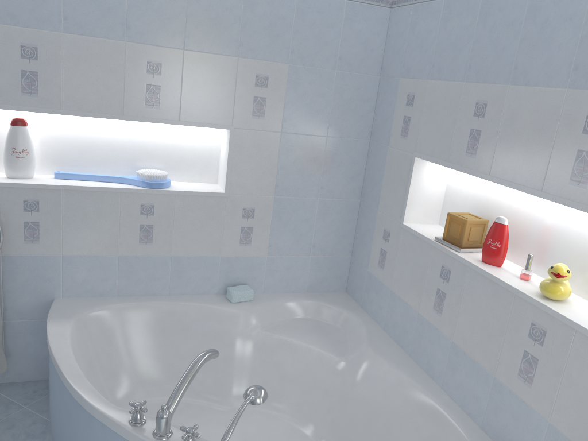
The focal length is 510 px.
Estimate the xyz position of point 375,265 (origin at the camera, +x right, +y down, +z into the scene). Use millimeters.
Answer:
(425, 231, 2645)

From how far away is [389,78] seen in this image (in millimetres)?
2572

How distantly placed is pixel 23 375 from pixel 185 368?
0.79m

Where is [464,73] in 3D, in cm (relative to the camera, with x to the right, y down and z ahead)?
(68, -58, 201)

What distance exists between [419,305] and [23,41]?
2027mm

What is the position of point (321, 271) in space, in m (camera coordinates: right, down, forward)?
(0.16, 0.29, 2.88)

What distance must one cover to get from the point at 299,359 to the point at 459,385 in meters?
0.80

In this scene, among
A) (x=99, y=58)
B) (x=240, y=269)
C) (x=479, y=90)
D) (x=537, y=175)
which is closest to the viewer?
(x=537, y=175)

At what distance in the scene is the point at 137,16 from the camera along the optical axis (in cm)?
222

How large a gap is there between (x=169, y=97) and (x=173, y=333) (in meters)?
1.15

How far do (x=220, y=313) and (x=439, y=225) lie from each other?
1172 mm

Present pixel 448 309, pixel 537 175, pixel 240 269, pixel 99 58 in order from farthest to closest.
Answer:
pixel 240 269
pixel 99 58
pixel 448 309
pixel 537 175

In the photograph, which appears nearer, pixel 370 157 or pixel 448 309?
pixel 448 309

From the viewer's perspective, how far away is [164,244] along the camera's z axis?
255cm

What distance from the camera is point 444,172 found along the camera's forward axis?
2391 mm

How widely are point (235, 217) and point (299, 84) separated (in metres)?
0.74

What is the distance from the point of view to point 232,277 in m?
2.72

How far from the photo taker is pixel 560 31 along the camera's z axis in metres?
1.58

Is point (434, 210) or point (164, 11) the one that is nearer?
point (164, 11)

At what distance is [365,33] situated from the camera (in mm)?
2567

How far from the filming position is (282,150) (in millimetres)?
2606

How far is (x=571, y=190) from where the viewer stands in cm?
153

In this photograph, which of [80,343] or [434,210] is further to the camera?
[434,210]
